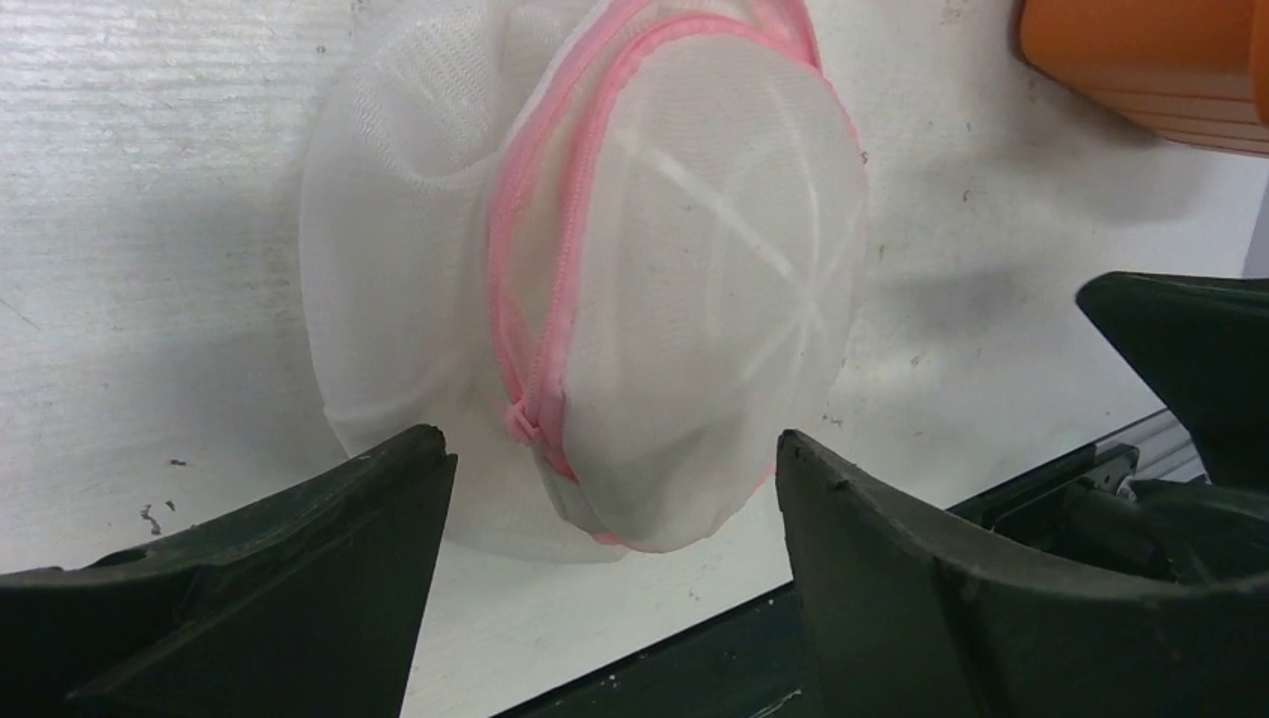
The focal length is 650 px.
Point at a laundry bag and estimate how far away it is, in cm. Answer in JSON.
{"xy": [584, 198], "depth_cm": 12.6}
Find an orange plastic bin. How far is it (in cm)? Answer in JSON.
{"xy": [1164, 59], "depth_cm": 23.8}
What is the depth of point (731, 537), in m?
0.28
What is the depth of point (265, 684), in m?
0.08
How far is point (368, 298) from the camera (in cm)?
17.1
